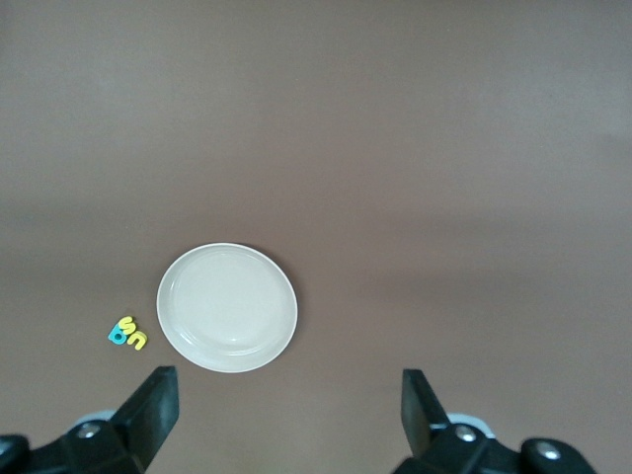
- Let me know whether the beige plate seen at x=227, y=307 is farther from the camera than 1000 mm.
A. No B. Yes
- A. No
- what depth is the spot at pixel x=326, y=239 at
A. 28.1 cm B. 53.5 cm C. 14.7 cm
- B. 53.5 cm
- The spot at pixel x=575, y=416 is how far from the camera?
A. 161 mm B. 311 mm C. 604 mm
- C. 604 mm
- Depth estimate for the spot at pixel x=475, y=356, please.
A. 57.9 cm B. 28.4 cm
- A. 57.9 cm
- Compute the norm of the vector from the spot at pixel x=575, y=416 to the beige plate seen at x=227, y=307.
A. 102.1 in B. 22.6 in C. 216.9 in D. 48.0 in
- B. 22.6 in
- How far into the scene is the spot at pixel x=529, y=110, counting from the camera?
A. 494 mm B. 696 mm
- A. 494 mm
